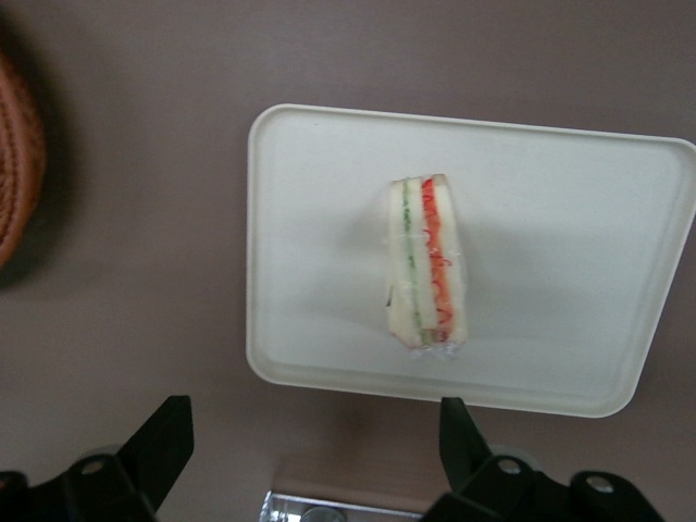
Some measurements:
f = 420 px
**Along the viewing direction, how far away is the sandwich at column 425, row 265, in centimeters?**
around 31.0 cm

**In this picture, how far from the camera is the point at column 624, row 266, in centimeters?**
around 37.1 cm

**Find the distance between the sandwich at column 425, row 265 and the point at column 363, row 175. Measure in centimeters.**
around 10.5 cm

